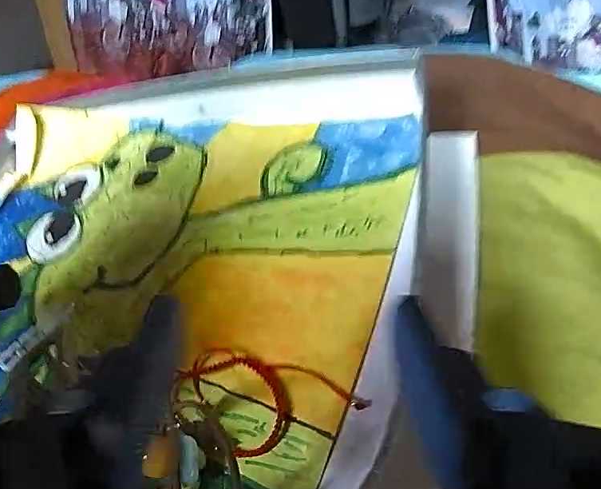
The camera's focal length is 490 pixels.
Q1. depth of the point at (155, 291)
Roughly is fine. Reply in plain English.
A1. Close to 25 centimetres.

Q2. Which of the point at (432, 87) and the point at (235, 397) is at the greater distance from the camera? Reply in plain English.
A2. My answer is the point at (432, 87).

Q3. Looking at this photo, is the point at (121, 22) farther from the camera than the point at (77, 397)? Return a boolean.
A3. True

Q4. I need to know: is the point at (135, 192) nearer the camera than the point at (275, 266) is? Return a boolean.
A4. False

